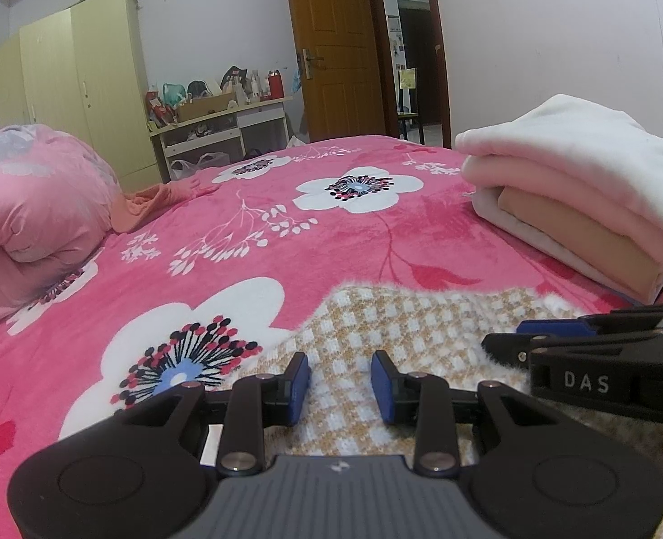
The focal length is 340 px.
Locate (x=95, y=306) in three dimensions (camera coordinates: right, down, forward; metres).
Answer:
(-0.314, 0.045, 0.369)

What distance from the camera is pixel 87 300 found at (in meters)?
0.388

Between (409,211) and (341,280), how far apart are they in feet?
0.613

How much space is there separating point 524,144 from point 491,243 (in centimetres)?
12.7

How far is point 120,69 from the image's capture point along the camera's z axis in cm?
137.4

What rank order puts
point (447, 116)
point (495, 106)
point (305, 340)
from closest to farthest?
point (305, 340) → point (495, 106) → point (447, 116)

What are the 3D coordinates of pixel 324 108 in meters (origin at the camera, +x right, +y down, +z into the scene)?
(-0.051, -1.019, 1.972)

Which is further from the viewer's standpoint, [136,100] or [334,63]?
[334,63]

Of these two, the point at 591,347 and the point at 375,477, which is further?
the point at 591,347

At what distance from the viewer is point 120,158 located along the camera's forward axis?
5.176 feet

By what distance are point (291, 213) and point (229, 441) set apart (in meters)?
0.466

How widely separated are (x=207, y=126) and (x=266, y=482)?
80.11 inches

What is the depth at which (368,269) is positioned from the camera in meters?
0.349

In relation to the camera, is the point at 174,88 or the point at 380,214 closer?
the point at 380,214

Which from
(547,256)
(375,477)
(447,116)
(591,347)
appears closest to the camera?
(375,477)

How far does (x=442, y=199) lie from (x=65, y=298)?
0.610 m

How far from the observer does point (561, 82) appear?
0.967 metres

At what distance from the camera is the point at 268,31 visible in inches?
71.69

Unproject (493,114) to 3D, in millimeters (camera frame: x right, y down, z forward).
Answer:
(788, -772, 1401)

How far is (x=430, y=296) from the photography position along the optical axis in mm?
192

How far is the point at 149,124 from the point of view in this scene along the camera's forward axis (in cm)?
160.3

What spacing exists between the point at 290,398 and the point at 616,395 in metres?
0.116

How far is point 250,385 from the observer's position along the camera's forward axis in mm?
94
